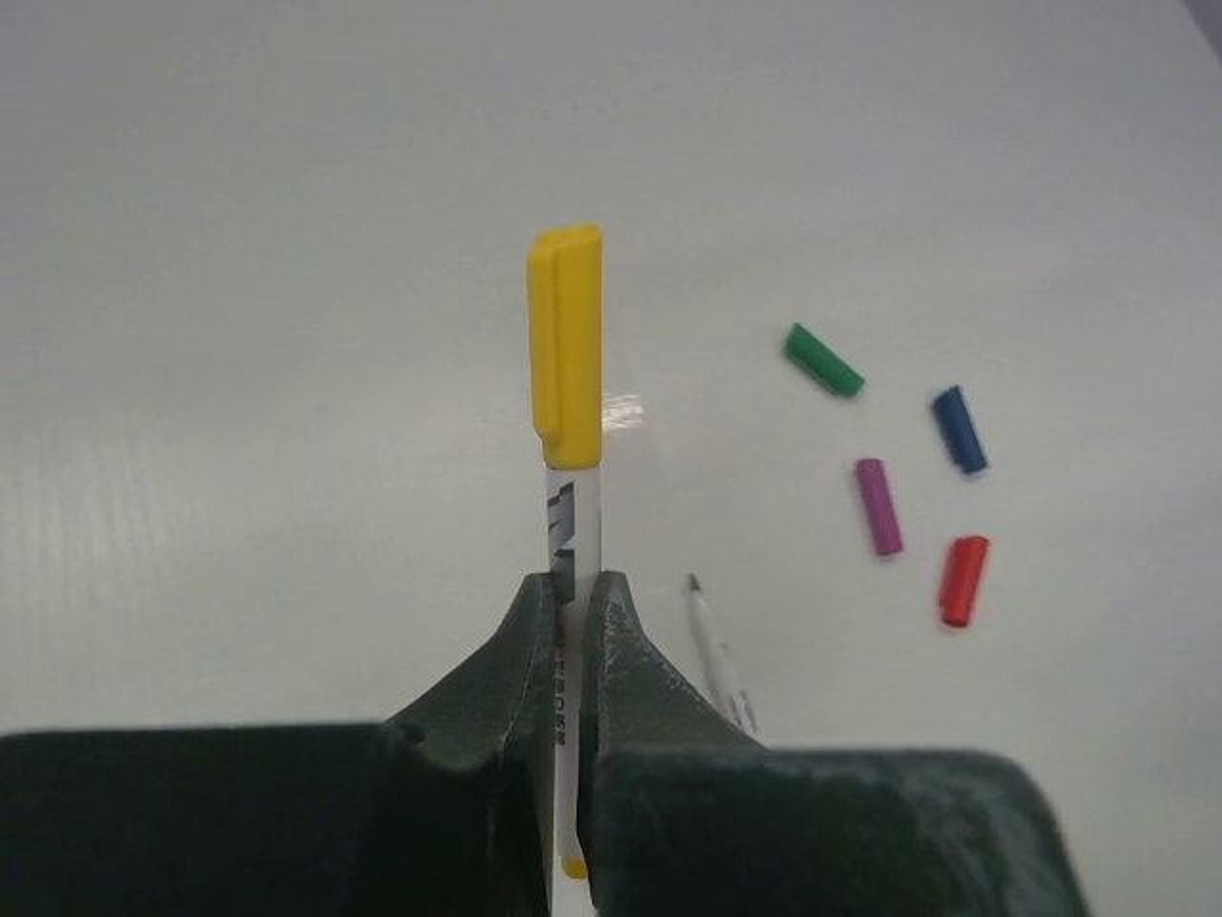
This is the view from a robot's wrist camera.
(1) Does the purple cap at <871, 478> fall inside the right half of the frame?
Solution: yes
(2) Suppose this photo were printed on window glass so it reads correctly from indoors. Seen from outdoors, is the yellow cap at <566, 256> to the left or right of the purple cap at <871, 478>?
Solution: right
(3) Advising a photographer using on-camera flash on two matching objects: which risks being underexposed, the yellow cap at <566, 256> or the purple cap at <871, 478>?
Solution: the purple cap
